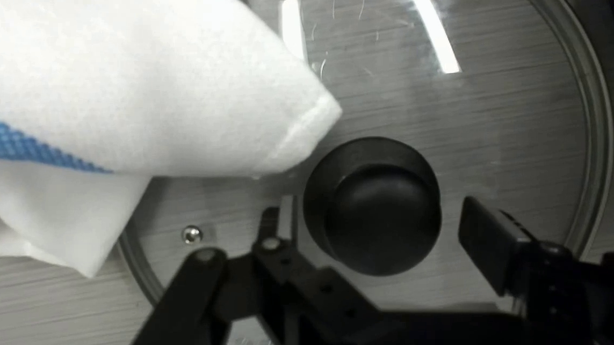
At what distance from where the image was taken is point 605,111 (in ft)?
0.630

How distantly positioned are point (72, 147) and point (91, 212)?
84 millimetres

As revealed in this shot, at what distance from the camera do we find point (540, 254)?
0.389ft

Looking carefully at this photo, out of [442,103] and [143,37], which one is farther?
[442,103]

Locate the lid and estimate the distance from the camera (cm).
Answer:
(515, 129), 19.5 cm

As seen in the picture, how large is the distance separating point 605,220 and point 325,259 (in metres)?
0.151

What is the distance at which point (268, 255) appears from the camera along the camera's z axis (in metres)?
0.116

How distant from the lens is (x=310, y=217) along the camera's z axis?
153 mm

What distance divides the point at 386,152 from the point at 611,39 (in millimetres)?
130

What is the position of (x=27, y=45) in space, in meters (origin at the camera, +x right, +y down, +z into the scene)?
(-0.066, -0.030, 0.093)

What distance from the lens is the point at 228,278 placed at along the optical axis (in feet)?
0.364

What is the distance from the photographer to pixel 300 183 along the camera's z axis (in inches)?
7.89

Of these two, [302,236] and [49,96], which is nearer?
[49,96]

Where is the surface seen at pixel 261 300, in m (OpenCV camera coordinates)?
(-0.013, 0.038, 0.116)

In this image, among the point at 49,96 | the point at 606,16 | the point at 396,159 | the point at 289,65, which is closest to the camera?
the point at 49,96

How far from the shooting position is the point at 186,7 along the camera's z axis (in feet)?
0.349

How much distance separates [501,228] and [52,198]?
0.580 ft

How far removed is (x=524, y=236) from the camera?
130 mm
